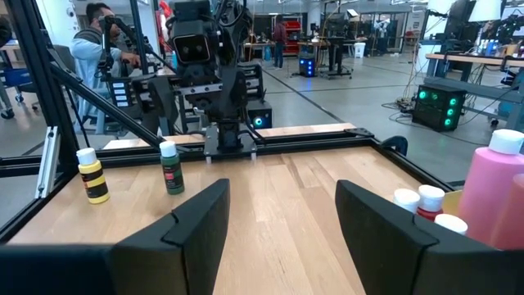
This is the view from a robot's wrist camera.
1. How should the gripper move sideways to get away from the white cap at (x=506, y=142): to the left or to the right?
Left.
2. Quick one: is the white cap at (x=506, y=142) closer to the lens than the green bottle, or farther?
Closer.
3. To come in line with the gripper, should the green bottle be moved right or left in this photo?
Right.
